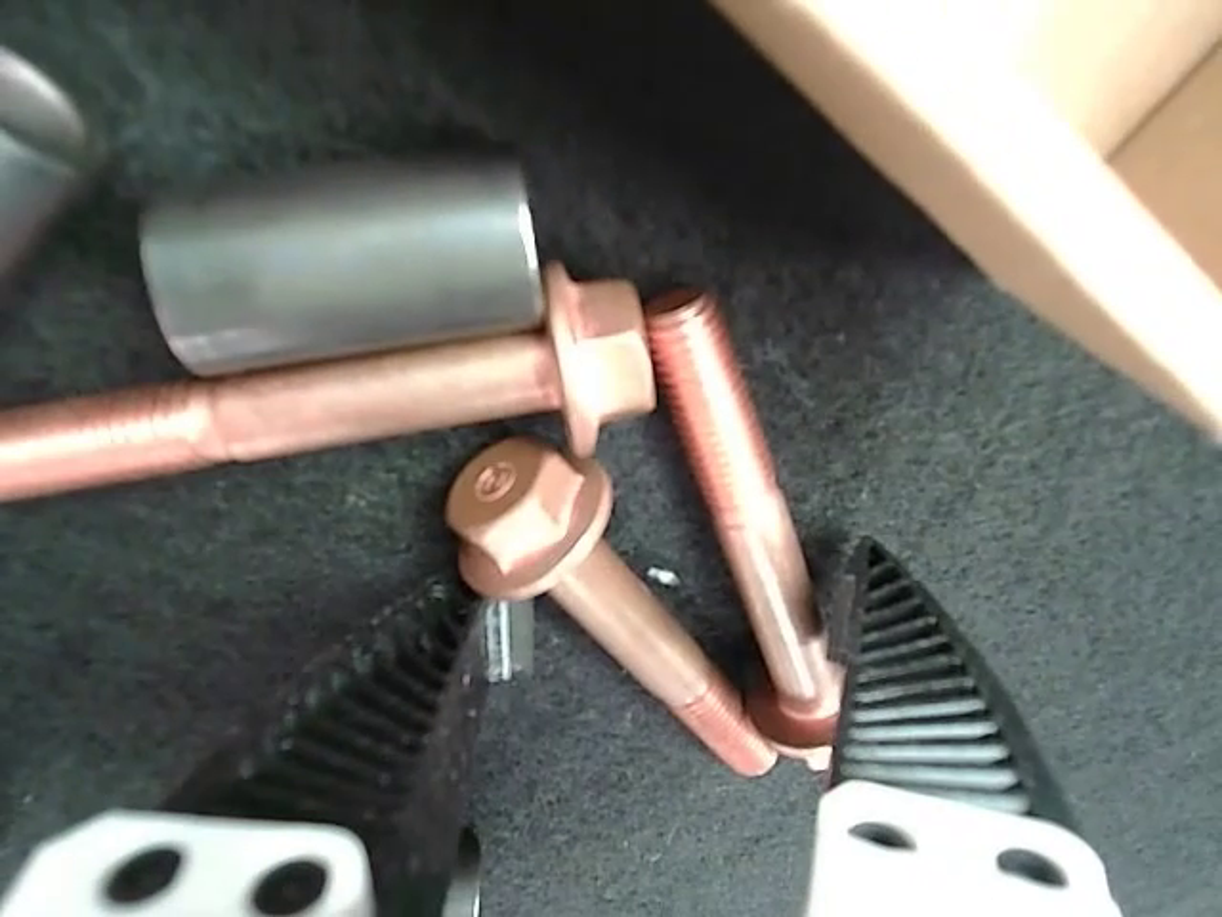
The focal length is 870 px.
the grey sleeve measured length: 0.04 m.
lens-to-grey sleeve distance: 0.09 m.
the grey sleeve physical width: 0.02 m.
